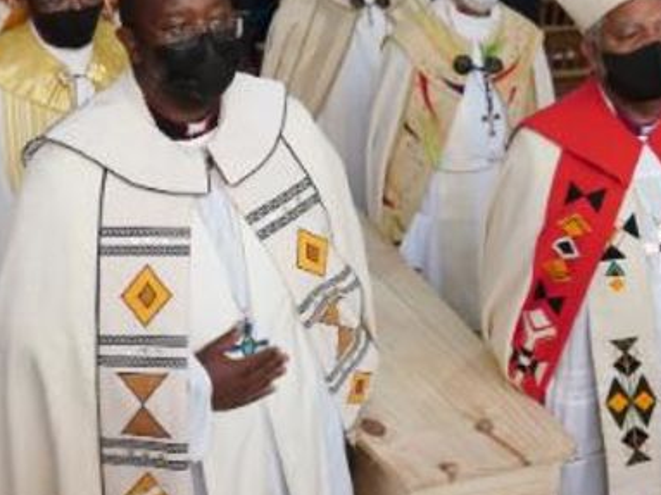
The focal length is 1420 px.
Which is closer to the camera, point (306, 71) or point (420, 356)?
point (420, 356)

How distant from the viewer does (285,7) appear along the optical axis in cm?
552

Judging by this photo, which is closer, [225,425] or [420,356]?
[225,425]

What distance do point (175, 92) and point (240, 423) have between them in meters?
0.66

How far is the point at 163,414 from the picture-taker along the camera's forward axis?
275cm

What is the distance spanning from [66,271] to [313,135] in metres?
0.59

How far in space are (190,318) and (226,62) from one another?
1.61ft

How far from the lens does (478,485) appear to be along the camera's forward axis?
110 inches

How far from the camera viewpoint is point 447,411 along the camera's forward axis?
3065 millimetres

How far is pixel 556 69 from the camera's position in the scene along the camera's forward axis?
23.2 ft

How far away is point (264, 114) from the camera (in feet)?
9.45

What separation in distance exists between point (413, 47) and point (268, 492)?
2.12 meters

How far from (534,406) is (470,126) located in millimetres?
1745

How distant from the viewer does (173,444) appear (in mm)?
2771

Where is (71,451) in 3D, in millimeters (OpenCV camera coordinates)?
(-487, 384, 2789)

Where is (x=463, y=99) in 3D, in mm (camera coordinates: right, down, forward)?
(436, -487, 4615)

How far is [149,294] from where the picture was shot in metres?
2.74

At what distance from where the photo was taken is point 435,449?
292 centimetres

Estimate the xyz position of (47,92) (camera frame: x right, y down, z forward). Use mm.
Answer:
(-738, -410, 3795)

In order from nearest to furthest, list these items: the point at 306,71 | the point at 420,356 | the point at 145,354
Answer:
1. the point at 145,354
2. the point at 420,356
3. the point at 306,71

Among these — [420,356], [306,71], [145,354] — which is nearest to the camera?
[145,354]

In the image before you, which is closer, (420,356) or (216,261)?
(216,261)

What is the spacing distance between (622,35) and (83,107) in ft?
3.84
